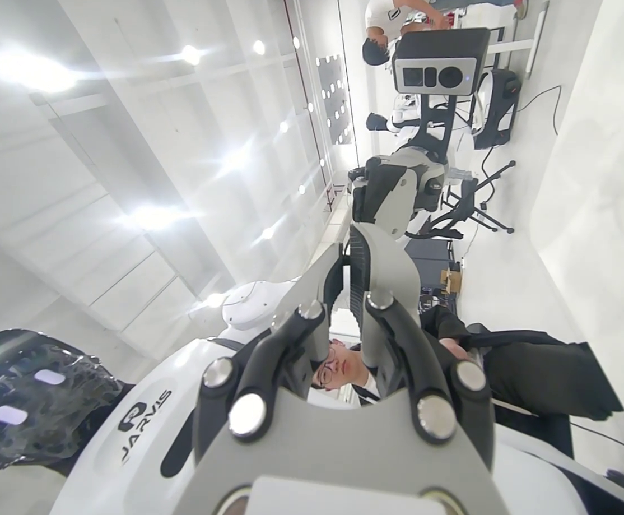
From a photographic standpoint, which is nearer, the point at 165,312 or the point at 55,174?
the point at 55,174

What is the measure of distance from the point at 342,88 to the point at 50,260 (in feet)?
18.244

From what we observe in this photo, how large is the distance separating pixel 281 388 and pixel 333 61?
6.571 metres

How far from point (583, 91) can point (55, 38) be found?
4.148 metres

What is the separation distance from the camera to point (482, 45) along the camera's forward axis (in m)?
0.148

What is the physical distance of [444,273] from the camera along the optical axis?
14.617ft

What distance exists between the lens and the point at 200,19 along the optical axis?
11.372 ft

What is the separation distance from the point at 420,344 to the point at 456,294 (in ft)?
16.083

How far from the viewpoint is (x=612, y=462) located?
0.842 metres

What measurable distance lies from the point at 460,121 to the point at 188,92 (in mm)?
3518

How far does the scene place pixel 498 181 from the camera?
95.14 inches

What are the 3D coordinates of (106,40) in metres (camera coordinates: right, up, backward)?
(-2.153, 2.326, -2.818)

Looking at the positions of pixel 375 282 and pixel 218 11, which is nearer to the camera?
pixel 375 282

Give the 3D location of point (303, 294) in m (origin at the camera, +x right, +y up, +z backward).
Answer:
(-0.002, -0.014, -0.099)

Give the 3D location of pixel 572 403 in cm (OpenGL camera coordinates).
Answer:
(63.2, -35.4, -54.8)

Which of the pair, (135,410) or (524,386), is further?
(524,386)

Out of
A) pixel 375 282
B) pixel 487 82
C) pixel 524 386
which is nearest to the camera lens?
pixel 375 282

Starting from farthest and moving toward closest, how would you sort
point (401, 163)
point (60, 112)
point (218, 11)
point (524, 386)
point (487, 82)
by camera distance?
point (218, 11) → point (60, 112) → point (487, 82) → point (524, 386) → point (401, 163)

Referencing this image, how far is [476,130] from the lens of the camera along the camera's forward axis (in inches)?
86.11

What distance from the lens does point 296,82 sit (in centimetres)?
506.2

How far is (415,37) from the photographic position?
0.172m

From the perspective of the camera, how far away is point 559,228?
0.326 metres

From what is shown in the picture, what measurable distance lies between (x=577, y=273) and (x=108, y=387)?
29.68 inches
